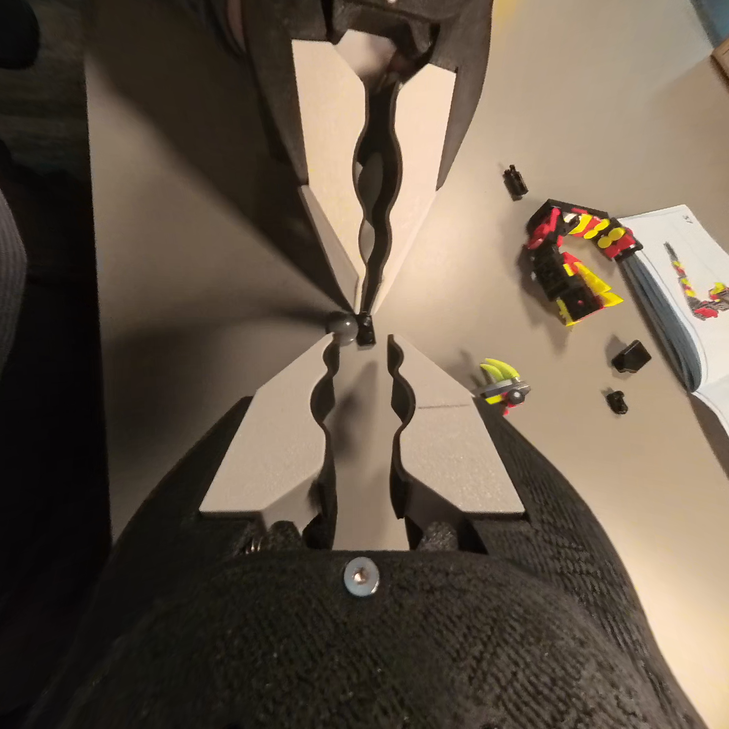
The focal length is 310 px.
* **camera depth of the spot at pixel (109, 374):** 5.2 in
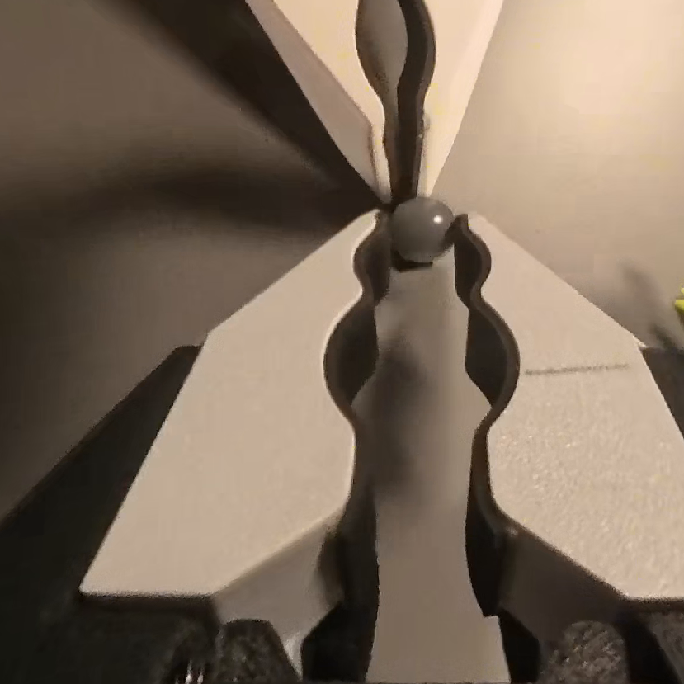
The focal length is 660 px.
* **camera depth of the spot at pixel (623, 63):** 6.5 in
